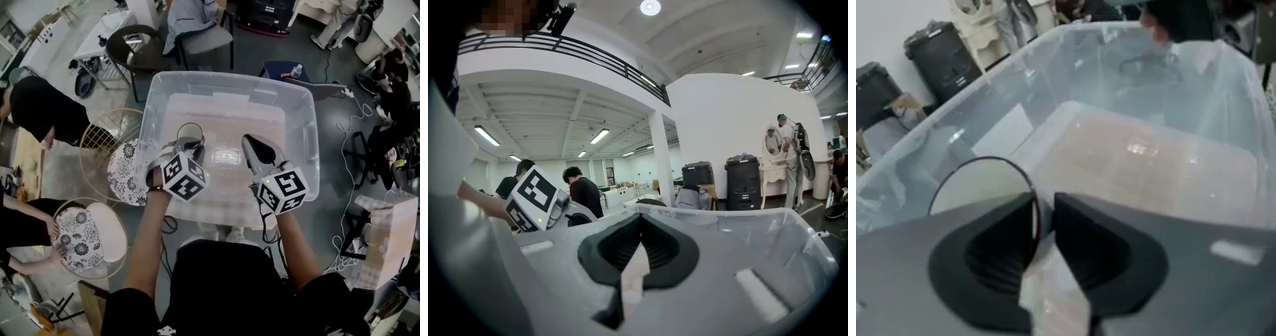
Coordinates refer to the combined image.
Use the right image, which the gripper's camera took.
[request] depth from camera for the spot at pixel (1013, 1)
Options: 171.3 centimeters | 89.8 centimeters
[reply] 171.3 centimeters
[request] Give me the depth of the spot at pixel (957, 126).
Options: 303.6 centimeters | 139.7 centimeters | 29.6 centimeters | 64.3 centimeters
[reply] 29.6 centimeters
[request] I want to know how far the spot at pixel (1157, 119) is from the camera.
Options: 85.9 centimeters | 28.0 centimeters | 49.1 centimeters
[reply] 49.1 centimeters
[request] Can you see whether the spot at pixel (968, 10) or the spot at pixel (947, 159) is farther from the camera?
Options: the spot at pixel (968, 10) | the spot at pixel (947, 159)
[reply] the spot at pixel (968, 10)
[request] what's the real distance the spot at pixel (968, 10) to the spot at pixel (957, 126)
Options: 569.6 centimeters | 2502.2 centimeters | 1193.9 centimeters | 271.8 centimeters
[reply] 271.8 centimeters
